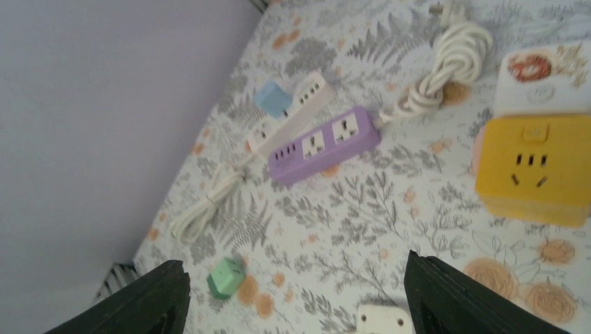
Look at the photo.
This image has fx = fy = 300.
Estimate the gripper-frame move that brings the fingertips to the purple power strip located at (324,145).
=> right by 1.0 in, down by 2.6 in and forward by 11.6 in
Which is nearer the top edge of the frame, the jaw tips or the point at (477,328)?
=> the jaw tips
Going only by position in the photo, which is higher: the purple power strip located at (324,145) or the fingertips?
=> the purple power strip located at (324,145)
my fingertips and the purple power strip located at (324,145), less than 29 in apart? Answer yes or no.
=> yes
